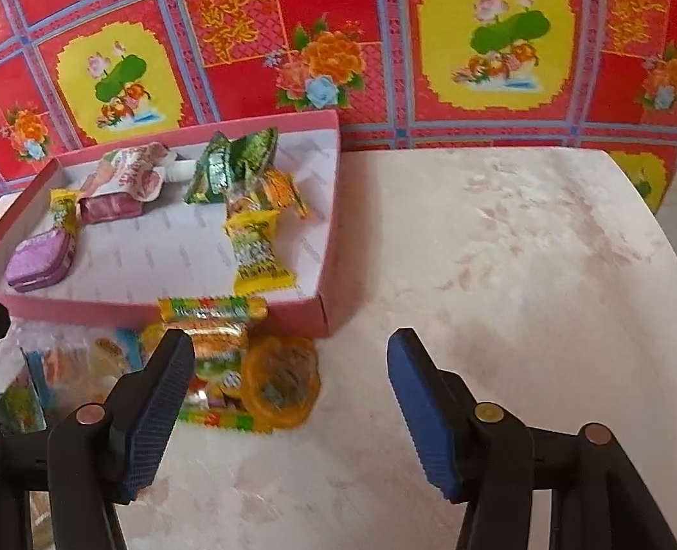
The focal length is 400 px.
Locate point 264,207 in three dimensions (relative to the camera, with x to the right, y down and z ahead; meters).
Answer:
(-0.042, -0.038, 0.219)

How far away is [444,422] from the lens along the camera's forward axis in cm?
7.7

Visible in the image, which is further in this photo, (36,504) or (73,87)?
(73,87)

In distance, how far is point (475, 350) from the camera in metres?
0.172

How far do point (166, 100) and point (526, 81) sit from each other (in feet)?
0.909

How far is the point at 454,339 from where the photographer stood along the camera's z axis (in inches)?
6.99

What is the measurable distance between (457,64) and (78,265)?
0.304 metres

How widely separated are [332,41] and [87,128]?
23.0 centimetres

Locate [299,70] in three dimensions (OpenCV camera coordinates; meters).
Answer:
(-0.025, -0.143, 0.250)

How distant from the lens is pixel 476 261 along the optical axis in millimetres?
205

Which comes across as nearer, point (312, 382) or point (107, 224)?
point (312, 382)

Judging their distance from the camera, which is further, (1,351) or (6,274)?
(6,274)

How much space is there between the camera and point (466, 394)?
0.283 ft

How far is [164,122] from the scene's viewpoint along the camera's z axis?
285 millimetres

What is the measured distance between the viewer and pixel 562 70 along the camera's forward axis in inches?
8.94

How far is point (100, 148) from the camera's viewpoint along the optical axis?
297 millimetres

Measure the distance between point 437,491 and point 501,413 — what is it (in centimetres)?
7.8

